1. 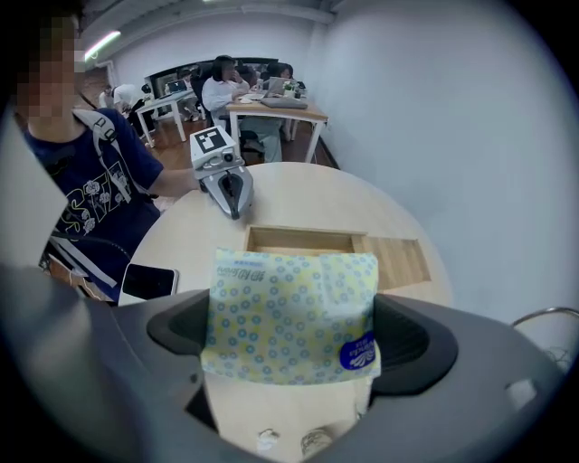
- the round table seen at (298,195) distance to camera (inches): 15.1
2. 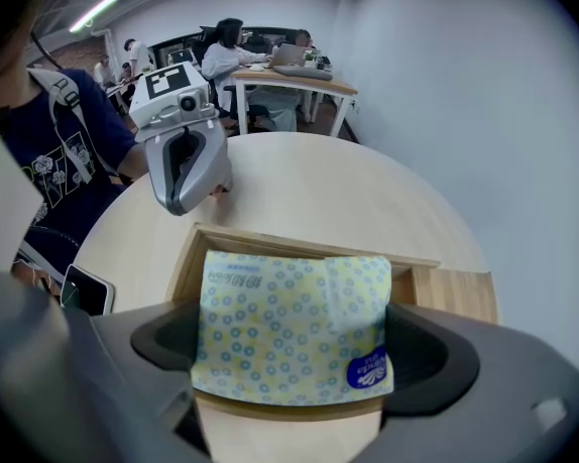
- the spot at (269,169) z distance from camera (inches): 9.9
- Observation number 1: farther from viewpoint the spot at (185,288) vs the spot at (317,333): spot at (185,288)
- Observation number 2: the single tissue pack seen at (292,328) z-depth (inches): 3.2
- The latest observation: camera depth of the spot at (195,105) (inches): 4.8
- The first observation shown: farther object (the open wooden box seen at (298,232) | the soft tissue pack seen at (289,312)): open wooden box
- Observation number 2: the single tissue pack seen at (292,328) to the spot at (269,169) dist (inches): 9.5
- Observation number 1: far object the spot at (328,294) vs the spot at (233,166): spot at (233,166)
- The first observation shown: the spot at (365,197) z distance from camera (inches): 17.0
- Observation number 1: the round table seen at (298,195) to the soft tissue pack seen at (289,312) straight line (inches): 13.6
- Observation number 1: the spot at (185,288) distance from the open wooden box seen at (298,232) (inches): 9.7
